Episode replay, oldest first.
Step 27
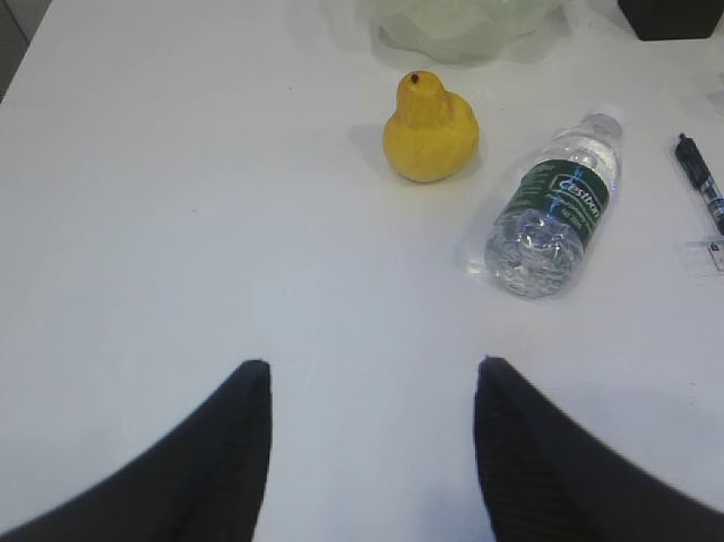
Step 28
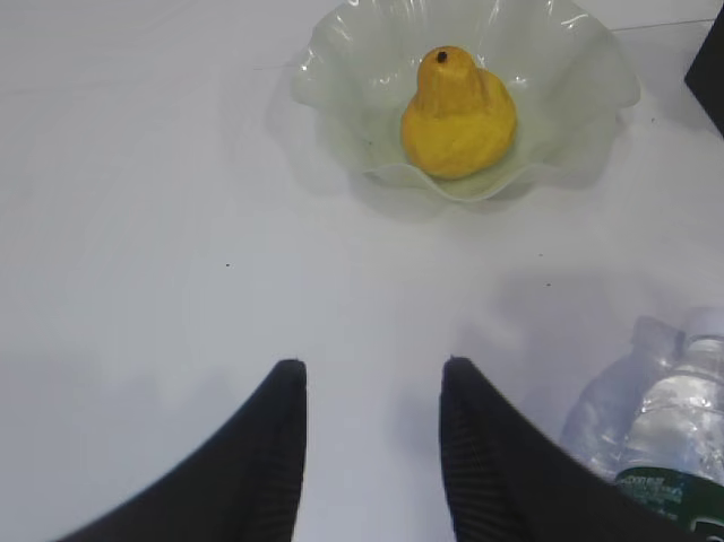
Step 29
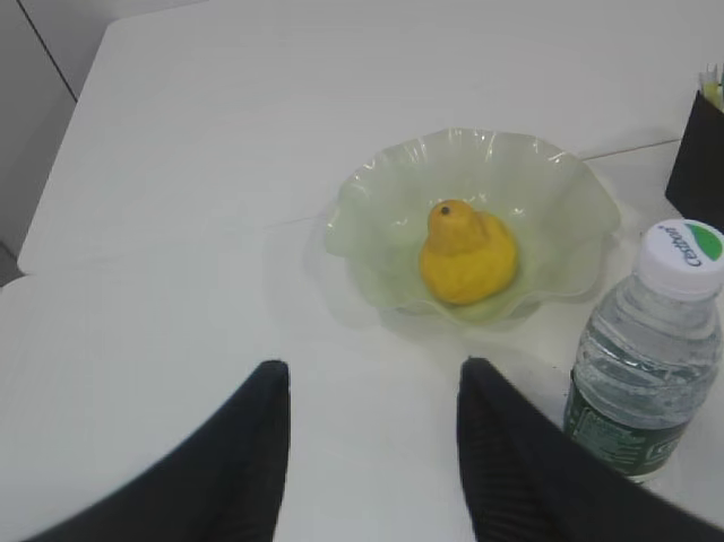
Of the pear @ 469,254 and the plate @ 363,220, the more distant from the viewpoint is the plate.
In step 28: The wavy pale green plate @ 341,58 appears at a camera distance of 15.9 inches.
